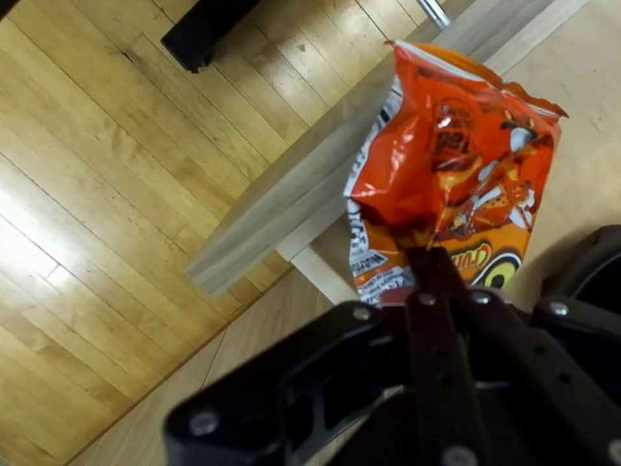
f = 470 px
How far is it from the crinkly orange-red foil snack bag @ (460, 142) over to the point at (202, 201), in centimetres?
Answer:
About 95.7 cm
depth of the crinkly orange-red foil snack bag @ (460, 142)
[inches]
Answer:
About 5.5 in
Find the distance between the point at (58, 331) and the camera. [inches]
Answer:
About 47.3 in
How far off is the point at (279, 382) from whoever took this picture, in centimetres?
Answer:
About 9.6 cm
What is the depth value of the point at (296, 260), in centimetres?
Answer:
About 22.7 cm
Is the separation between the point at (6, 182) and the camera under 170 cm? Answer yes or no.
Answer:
Yes
